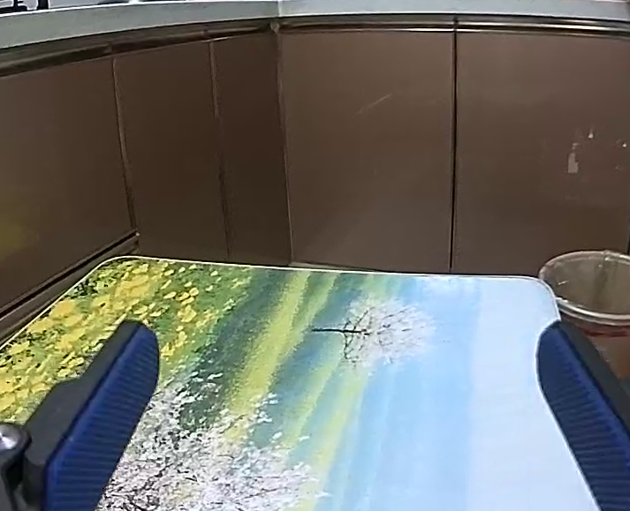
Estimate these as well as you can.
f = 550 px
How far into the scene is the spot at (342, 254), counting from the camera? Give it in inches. 57.8 inches
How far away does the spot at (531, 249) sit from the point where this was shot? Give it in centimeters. 126.3 centimeters
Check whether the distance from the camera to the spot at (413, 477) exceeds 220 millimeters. yes
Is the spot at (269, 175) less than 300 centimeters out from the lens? yes
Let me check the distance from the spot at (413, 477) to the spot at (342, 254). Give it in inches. 43.8 inches
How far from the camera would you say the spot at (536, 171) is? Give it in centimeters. 117.6 centimeters
